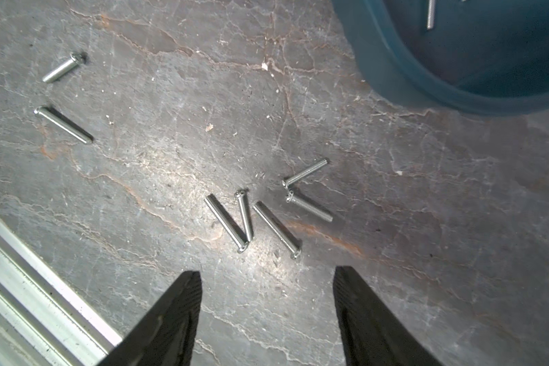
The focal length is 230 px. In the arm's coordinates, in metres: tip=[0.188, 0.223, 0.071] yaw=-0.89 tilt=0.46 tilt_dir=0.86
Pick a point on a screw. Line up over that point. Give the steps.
Screw: at (262, 210)
Spot straight below the gripper: (276, 236)
Offset right in the image ≈ -0.011 m
Offset up in the image ≈ 0.017 m
Image right, in the arm's axes = (cos(yaw), sin(yaw)) = (cos(-0.89), sin(-0.89)) = (0.629, -0.777)
Image up, in the arm's axes = (-sin(yaw), cos(yaw)) = (0.777, 0.629)
Move = offset right * image right + offset up * image up = -0.011 * (0.629, -0.777) + 0.017 * (0.777, 0.629) = (0.006, 0.019) m
Goal = tip + move = (0.188, 0.223) + (0.006, 0.019) = (0.194, 0.242) m
Distance to move = sqrt(0.006^2 + 0.019^2) = 0.01992 m
Lined up before the move (within 0.02 m)? 0.01992 < 0.02, so yes
